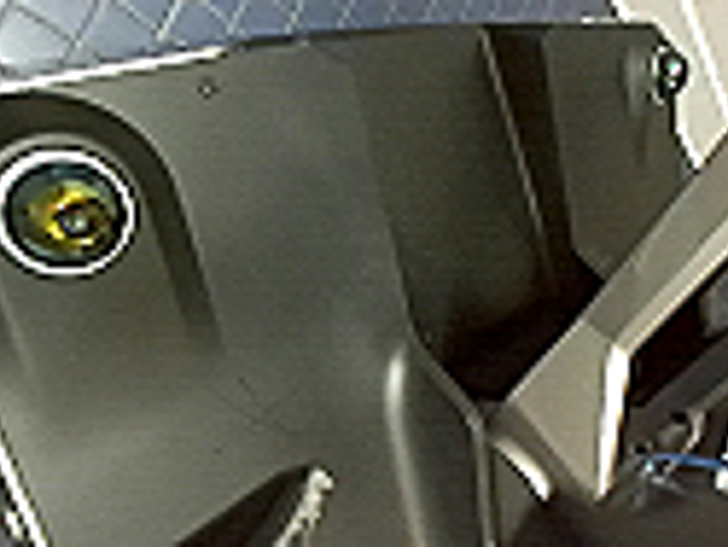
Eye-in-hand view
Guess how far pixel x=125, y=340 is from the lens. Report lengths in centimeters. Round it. 24 cm.
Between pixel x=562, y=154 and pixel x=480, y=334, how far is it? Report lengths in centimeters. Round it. 17 cm.
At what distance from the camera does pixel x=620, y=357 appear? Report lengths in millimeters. 264 mm.
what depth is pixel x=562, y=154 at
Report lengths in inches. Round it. 17 in.
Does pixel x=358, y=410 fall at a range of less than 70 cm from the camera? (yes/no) Yes.
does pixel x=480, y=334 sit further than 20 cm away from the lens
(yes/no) Yes.
